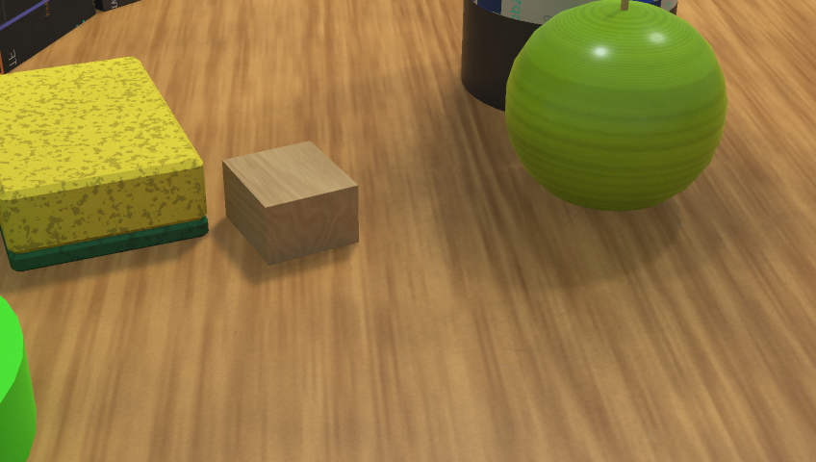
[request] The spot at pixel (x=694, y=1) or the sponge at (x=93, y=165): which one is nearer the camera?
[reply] the sponge at (x=93, y=165)
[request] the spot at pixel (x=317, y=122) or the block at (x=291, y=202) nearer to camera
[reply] the block at (x=291, y=202)
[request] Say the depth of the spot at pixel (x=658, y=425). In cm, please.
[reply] ~32.7 cm
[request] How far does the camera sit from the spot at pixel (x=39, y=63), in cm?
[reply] ~54.0 cm
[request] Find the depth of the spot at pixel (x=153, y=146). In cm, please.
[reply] ~40.5 cm
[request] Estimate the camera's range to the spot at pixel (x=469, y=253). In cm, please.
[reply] ~40.3 cm
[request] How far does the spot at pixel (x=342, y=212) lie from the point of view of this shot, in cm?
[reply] ~40.0 cm
